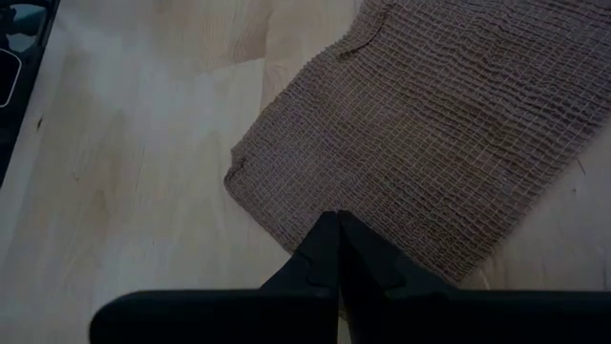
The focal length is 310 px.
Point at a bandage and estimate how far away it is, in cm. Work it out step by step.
Pixel: (419, 124)
Opposite edges: (347, 34), (534, 201)
Size in the image = sqrt((534 - 347)^2 + (201 - 34)^2) = 251 px
Real size: about 9.1 cm
Distance = focal length * real size / size in the image = 310 * 9.1 / 251 = 11.2 cm
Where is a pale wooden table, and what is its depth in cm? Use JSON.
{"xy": [125, 172], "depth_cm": 16.2}
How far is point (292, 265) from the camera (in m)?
0.07
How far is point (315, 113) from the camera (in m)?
0.12
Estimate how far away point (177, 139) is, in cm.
15.3
